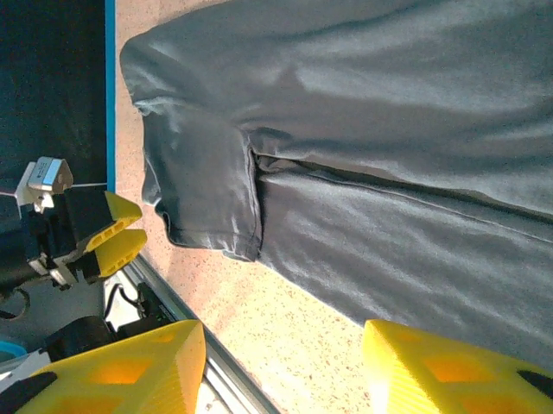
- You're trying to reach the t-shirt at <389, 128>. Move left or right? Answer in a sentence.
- Relative to my fingers, the t-shirt at <389, 128> is on my right.
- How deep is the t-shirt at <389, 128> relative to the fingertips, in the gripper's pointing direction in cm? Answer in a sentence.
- The t-shirt at <389, 128> lies ahead of the gripper tips, along the gripper axis, by 15.1 centimeters.
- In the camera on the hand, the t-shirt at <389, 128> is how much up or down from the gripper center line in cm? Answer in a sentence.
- The gripper's vertical error to the t-shirt at <389, 128>, expressed in its own frame, is 2.3 centimeters up.
